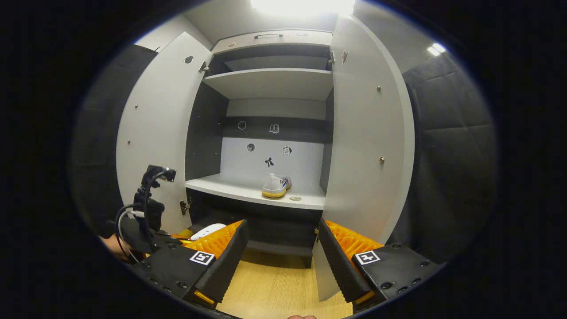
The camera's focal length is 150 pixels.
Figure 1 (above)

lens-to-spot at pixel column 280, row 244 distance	38.9 centimetres.
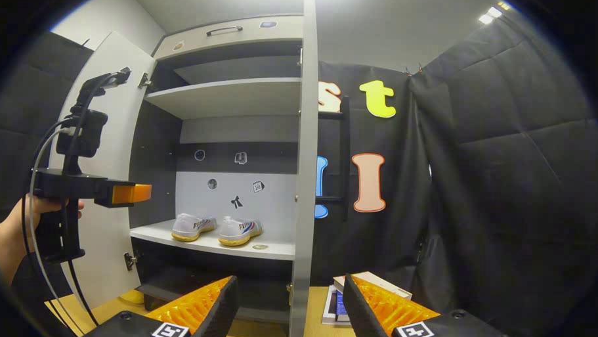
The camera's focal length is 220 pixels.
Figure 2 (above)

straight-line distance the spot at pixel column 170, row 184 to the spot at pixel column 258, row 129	39.6 centimetres.
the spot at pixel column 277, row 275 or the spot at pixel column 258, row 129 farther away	The spot at pixel column 258, row 129.
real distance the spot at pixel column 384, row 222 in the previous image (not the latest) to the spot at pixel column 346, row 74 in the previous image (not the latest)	30.3 centimetres.
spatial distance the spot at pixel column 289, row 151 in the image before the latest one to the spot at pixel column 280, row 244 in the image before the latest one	44.0 centimetres.
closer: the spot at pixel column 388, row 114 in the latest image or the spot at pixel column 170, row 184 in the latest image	The spot at pixel column 170, row 184 in the latest image.
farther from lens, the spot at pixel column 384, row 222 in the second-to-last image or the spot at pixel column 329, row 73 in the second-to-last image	The spot at pixel column 329, row 73 in the second-to-last image.
